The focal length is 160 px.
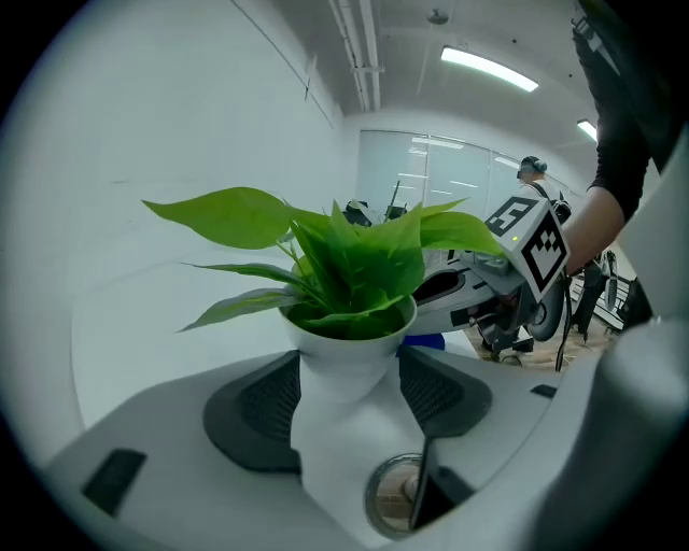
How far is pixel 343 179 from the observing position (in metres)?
2.151

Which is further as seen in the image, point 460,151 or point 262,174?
point 460,151

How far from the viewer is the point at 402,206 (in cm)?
220.4

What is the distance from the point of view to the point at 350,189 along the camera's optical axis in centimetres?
219.6

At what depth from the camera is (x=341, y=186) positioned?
2.196 meters

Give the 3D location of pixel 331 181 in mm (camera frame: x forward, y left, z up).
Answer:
(1838, 205, 1166)

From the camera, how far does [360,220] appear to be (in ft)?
7.208

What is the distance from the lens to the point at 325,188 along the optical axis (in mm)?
1735

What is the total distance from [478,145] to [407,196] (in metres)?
1.413

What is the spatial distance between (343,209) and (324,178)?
68.5cm

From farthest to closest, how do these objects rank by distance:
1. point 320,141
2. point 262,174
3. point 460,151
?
point 460,151
point 320,141
point 262,174

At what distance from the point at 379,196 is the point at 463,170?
4.344ft

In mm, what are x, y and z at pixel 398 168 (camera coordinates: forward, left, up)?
(2014, -723, 1526)

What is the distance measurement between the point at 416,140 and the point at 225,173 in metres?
2.438

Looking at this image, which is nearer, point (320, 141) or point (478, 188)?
point (320, 141)

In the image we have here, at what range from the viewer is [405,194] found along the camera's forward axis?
2134 millimetres

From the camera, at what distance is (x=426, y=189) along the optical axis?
2.050m
